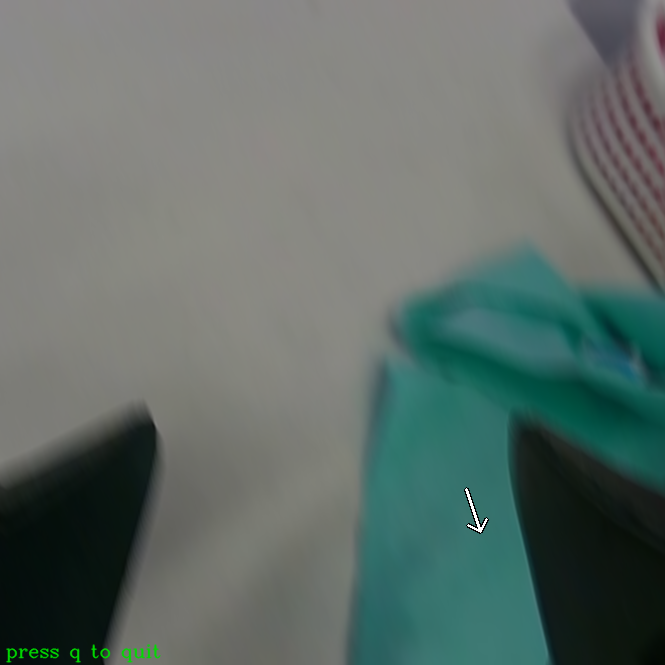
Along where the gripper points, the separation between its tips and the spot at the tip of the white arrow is 2.2 inches.
